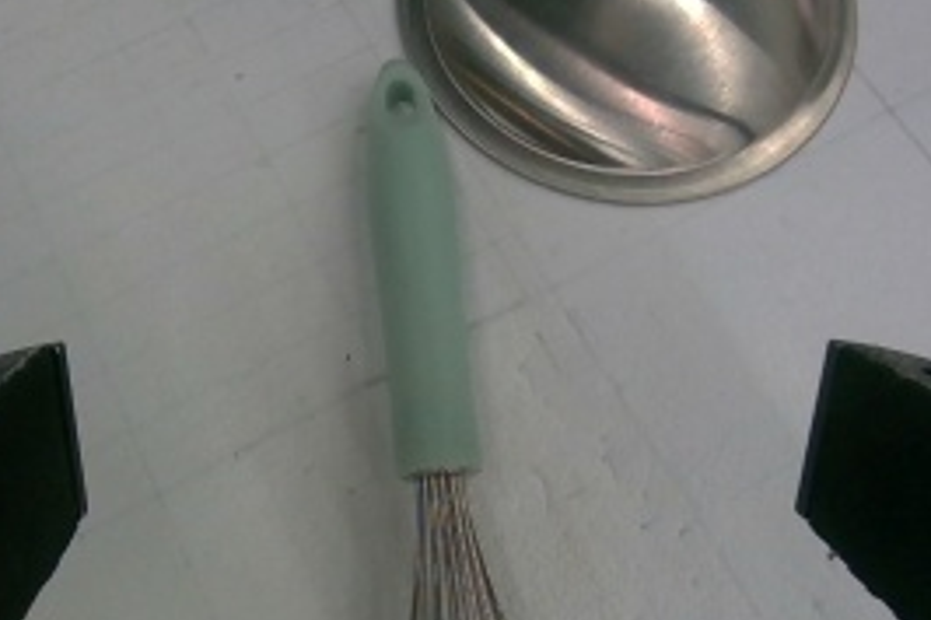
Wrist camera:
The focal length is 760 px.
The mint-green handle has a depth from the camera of 8.2 in.
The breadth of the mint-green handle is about 0.9 in.
